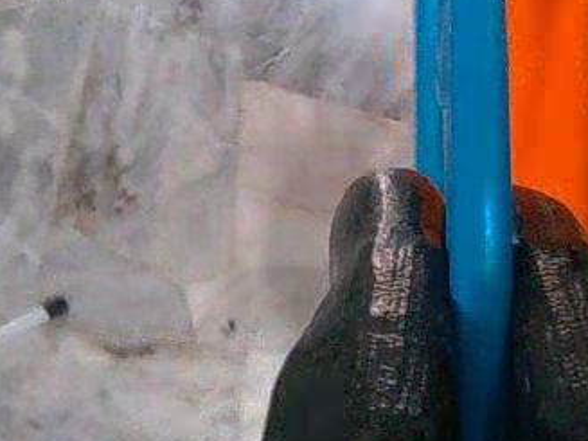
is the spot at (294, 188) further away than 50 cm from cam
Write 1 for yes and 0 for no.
1
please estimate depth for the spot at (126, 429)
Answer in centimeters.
91.8 cm
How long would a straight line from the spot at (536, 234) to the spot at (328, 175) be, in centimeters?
99.4 cm
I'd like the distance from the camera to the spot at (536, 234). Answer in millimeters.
73 mm
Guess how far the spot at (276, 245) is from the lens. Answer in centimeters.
101.4 cm
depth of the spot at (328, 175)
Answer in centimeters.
106.4 cm
